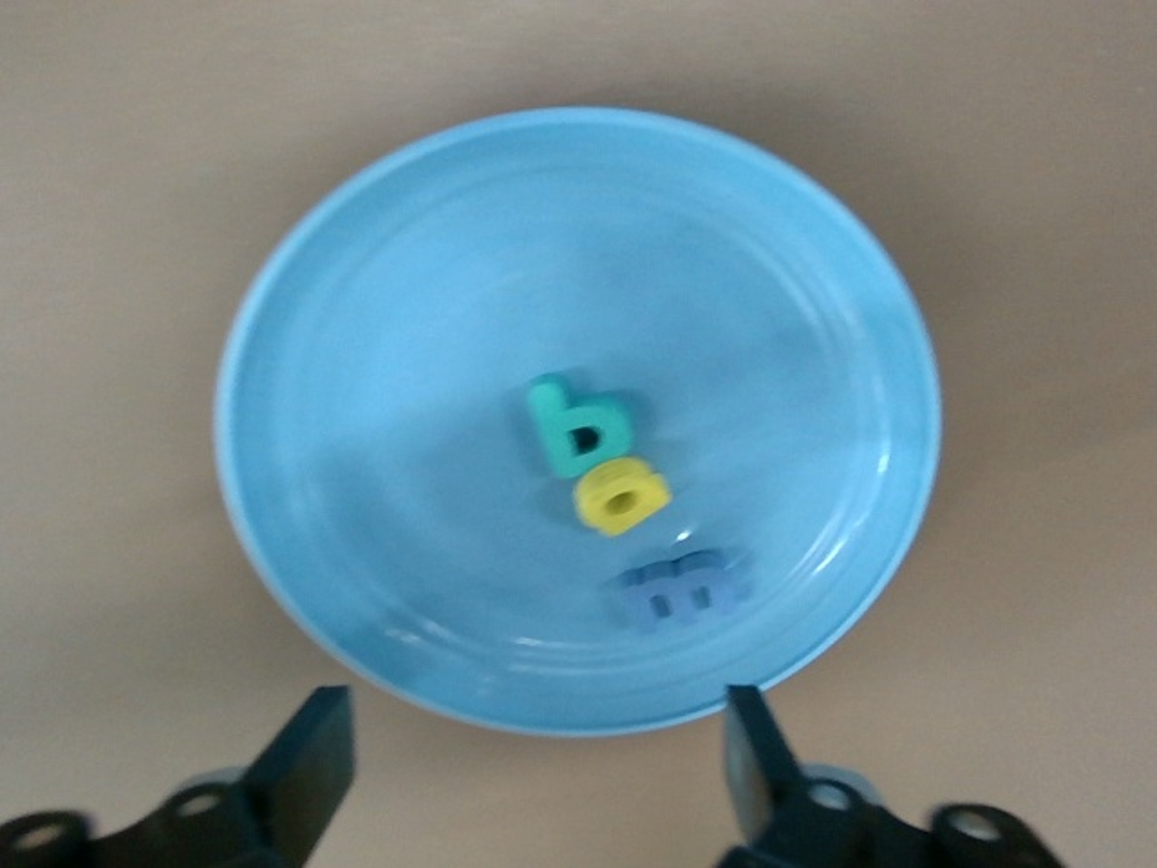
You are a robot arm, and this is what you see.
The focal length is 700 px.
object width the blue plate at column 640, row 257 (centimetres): 19.1
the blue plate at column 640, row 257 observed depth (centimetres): 18.2
